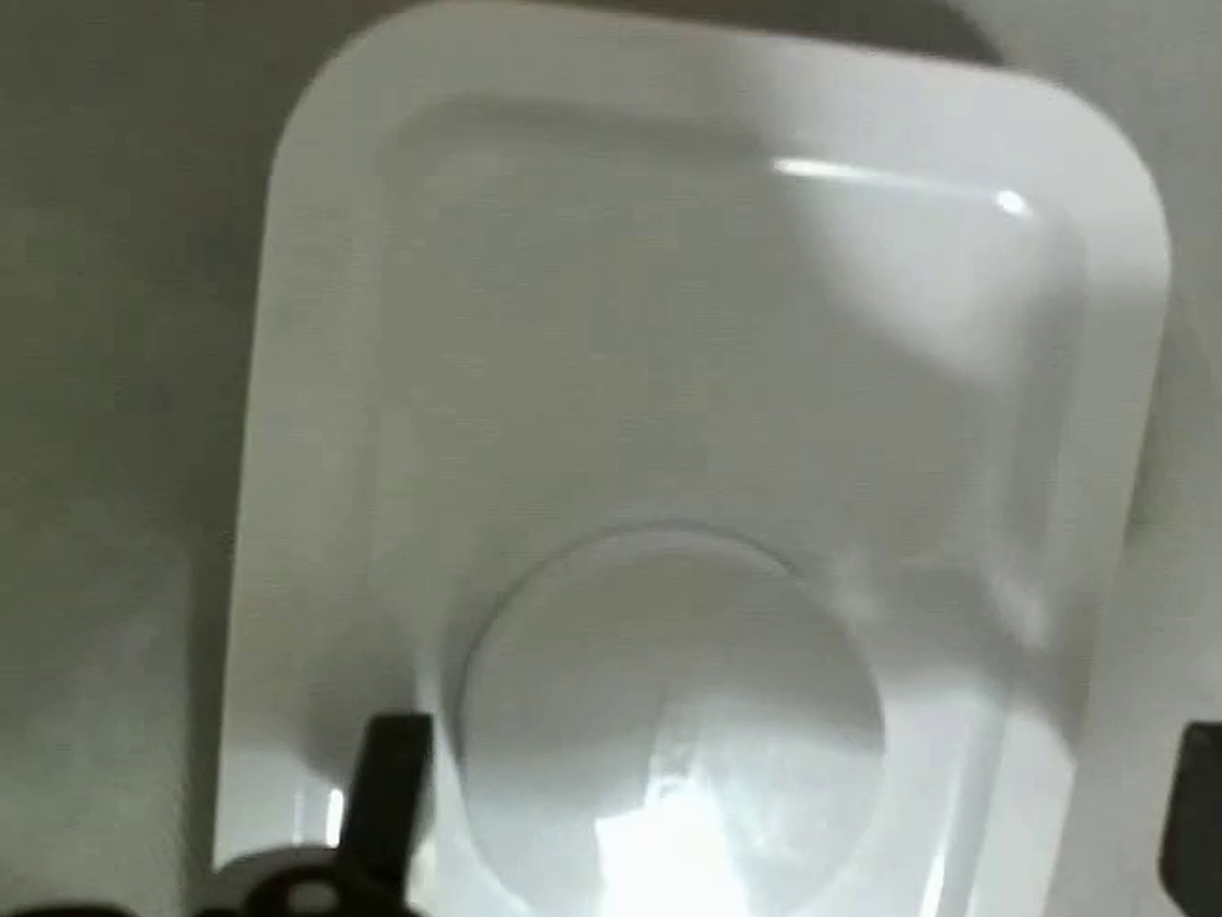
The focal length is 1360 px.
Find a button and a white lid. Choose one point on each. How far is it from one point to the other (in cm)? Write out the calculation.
Button: pixel (671, 734), depth ~ 18.7 cm
White lid: pixel (654, 349), depth ~ 18.3 cm
Difference in the image plane ~ 5.2 cm
Depth difference = 18.7 - 18.3 = 0.4 cm
Straight-line distance = sqrt(difference in the image plane**2 + depth difference**2) = sqrt(5.2**2 + 0.4**2) = 5.2 cm
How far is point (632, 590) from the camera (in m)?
0.184
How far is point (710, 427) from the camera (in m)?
0.186
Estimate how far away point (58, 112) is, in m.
0.179
